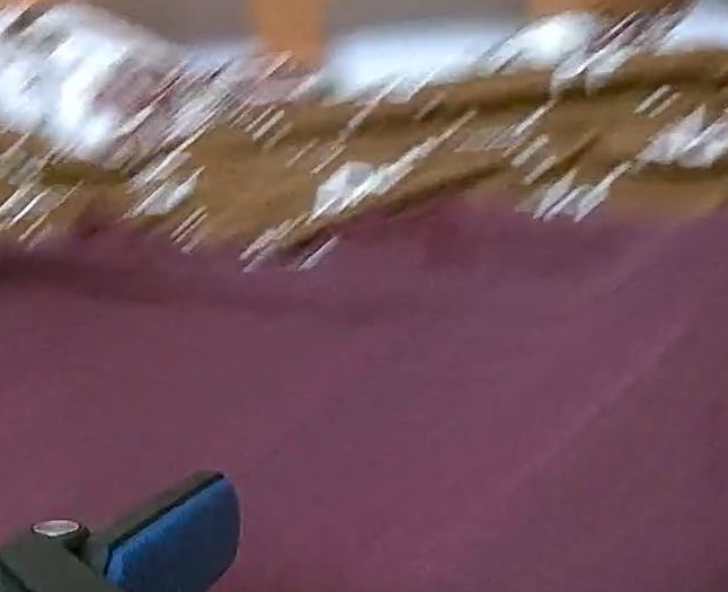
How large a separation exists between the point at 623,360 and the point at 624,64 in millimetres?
160

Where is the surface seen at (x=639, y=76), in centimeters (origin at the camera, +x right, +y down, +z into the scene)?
(12.7, -10.4, 37.1)

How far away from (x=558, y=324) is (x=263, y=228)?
0.146 meters

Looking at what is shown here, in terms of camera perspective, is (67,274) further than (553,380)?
Yes

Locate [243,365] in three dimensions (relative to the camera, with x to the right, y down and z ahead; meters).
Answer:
(-0.047, 0.027, 0.328)

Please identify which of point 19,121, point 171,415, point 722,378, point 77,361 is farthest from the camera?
point 19,121

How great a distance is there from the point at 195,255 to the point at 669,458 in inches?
8.84

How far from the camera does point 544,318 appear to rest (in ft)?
1.018

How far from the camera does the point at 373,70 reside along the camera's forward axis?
59.7 cm

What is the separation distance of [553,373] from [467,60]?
0.304 meters

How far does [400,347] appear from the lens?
31.9 centimetres

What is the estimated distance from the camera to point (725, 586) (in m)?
0.209

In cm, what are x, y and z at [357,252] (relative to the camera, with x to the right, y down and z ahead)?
(-0.3, -1.9, 35.9)

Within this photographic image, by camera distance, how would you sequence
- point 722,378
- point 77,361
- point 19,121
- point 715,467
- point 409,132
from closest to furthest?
point 715,467 < point 722,378 < point 77,361 < point 409,132 < point 19,121

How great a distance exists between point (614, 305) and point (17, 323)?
0.862 ft

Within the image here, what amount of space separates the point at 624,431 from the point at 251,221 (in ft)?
0.660

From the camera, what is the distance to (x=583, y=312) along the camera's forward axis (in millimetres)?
308

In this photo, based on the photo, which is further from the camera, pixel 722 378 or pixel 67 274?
pixel 67 274

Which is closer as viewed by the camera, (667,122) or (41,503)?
(41,503)

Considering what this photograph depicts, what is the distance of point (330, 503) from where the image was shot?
0.265 m

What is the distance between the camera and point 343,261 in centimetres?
35.7

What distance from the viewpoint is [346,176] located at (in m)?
0.392

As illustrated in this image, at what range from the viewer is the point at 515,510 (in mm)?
249
